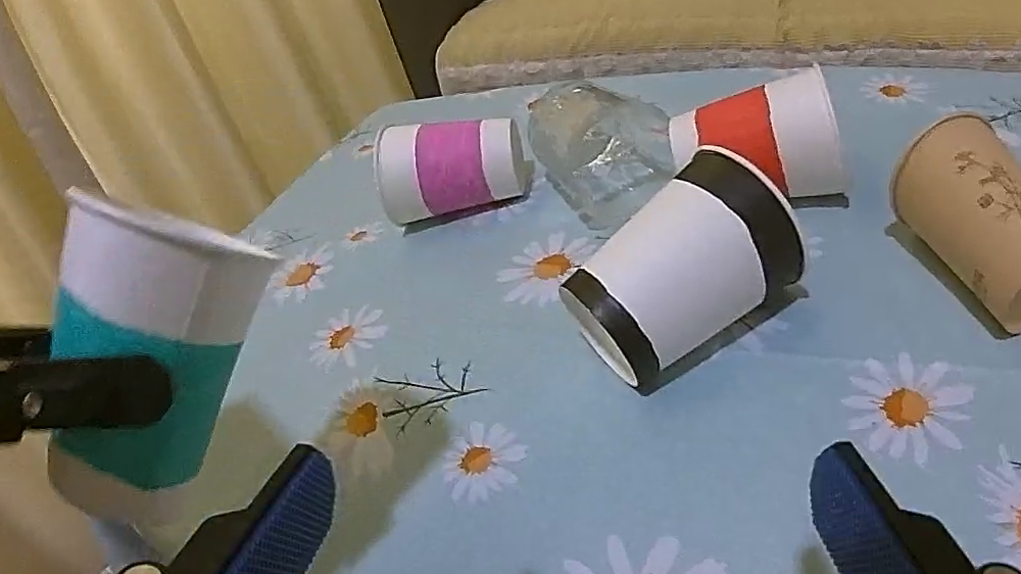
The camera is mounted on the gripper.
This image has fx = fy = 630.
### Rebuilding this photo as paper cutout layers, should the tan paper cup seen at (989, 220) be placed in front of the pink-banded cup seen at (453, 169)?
Yes

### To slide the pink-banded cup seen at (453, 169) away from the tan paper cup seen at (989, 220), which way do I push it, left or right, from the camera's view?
Left

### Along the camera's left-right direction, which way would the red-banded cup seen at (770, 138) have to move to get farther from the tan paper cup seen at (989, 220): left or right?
Left

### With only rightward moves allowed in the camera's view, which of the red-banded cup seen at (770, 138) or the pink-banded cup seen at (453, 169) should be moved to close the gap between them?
The pink-banded cup

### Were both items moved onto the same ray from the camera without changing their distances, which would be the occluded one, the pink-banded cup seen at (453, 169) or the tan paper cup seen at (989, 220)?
The pink-banded cup

